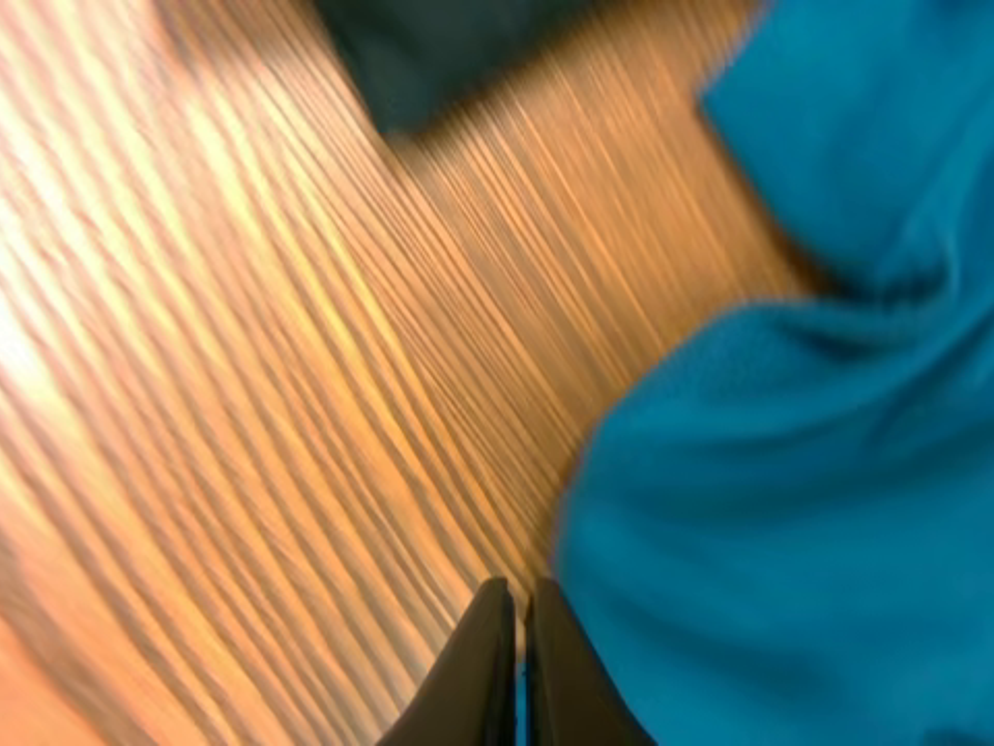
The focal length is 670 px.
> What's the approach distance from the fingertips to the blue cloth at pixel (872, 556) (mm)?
Approx. 106 mm.
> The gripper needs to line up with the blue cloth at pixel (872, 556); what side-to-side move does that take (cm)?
About 11.8 cm to the right.
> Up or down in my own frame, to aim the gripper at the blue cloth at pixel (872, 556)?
You'd move down.
